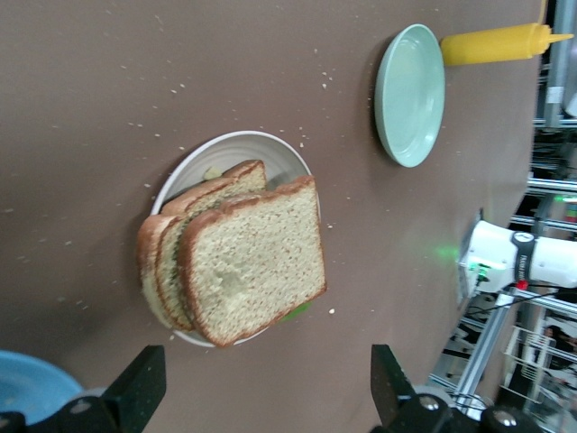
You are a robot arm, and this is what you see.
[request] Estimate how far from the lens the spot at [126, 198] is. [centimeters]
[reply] 26.0 cm
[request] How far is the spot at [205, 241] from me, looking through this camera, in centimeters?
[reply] 24.2 cm
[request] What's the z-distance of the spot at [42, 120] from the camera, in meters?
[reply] 0.214 m
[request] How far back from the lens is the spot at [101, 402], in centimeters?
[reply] 10.7 cm
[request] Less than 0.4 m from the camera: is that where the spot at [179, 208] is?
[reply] Yes
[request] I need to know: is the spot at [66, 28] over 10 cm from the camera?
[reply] Yes
